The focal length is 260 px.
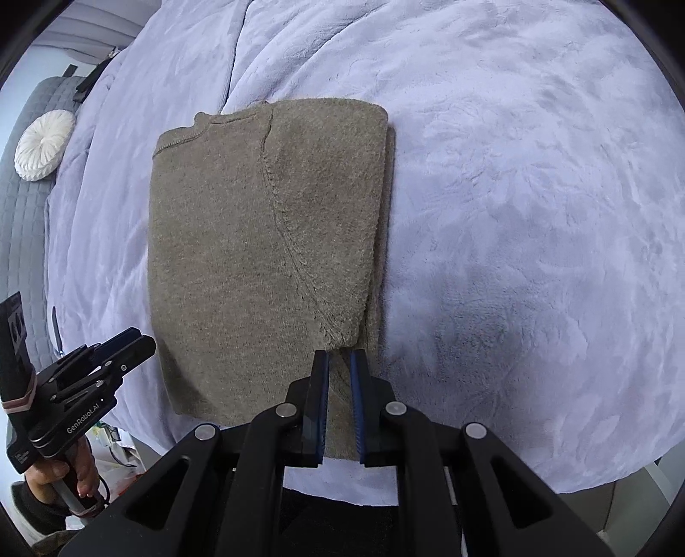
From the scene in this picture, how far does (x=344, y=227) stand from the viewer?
0.13 metres

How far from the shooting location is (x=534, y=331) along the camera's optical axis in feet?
0.37

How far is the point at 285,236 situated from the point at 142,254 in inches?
9.03

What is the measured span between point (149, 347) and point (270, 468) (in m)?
0.22

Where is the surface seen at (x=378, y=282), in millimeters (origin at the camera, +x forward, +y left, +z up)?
(144, -25, 4)

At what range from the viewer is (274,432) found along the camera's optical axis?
6.7 centimetres

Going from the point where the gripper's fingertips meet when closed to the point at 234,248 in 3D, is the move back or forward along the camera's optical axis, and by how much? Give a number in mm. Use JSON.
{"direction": "forward", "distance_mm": 25}

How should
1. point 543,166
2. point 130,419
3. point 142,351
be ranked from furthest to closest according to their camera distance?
point 130,419, point 142,351, point 543,166

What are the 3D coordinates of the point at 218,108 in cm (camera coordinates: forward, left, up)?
(22.3, 13.2, 20.7)

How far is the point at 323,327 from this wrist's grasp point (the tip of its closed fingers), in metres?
0.02

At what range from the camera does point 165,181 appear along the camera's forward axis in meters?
0.18

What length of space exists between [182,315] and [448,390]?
185 mm

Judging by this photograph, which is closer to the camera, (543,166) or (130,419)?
(543,166)

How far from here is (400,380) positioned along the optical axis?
0.14 m

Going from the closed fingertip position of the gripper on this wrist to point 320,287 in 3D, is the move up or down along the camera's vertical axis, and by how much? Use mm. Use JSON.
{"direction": "up", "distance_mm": 38}

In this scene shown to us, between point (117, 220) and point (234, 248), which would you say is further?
point (117, 220)

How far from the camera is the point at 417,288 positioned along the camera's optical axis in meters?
0.14

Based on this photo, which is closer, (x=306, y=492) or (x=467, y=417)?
(x=467, y=417)

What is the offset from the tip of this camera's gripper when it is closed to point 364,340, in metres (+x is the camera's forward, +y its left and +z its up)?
(0.007, -0.015, 0.010)

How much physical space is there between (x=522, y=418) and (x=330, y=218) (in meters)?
0.16

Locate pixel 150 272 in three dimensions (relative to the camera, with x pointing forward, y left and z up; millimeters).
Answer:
(181, 155, 15)

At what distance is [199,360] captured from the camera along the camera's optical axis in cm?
16.6

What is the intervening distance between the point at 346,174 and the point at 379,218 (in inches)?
1.25

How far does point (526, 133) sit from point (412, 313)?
14.2 cm

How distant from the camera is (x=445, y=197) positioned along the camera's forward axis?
134 mm

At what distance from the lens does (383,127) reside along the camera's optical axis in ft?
0.43

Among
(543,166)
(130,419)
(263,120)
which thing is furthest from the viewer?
(130,419)
